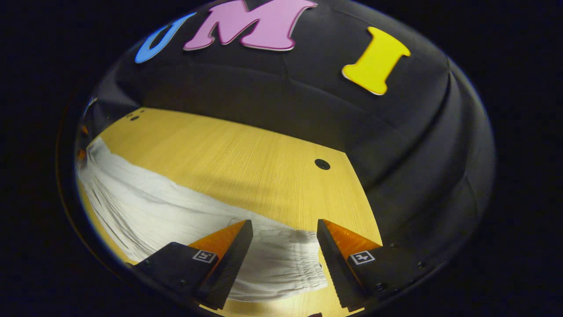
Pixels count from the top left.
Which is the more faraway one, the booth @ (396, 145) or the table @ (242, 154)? the booth
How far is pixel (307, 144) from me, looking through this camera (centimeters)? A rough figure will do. roughly 51 centimeters
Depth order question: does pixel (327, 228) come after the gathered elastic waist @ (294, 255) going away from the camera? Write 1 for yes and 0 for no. 0
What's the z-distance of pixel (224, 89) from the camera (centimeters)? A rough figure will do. roughly 37 centimeters
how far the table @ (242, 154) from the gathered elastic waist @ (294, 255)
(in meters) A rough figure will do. roughly 0.29 meters
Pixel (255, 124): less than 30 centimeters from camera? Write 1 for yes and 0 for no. 0
